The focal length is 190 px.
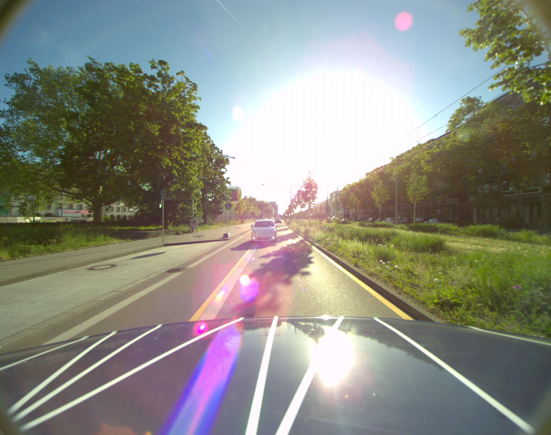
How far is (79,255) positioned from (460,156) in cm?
3584

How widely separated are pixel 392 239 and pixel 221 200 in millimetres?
32158

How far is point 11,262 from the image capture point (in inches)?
263

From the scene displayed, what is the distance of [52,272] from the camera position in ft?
19.4

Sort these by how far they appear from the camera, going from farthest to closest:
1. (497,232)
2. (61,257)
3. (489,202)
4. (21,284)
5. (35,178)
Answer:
(489,202), (35,178), (497,232), (61,257), (21,284)

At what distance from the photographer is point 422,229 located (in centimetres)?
1649

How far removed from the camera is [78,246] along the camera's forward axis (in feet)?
30.7

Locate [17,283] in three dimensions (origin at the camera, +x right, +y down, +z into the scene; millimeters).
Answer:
(-6616, 1621, 4935)

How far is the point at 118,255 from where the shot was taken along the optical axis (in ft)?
27.9

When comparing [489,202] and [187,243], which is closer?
[187,243]

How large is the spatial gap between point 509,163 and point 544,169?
3.01 m

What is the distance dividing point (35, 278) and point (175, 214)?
1241 cm

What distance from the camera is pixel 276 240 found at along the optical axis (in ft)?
44.3

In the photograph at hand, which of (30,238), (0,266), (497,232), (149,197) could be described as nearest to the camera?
(0,266)

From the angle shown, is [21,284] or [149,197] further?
[149,197]

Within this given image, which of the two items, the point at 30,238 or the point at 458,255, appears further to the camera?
the point at 30,238

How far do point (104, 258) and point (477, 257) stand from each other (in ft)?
41.4

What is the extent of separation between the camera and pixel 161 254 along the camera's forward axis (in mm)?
9668

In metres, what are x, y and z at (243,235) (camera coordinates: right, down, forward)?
(-3.36, 1.60, 19.86)

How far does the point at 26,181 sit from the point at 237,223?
2988cm

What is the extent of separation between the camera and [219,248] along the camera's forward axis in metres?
11.4

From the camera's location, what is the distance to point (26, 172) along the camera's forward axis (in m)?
21.7

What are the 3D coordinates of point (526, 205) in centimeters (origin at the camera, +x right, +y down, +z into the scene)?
(3638, -209, 2815)
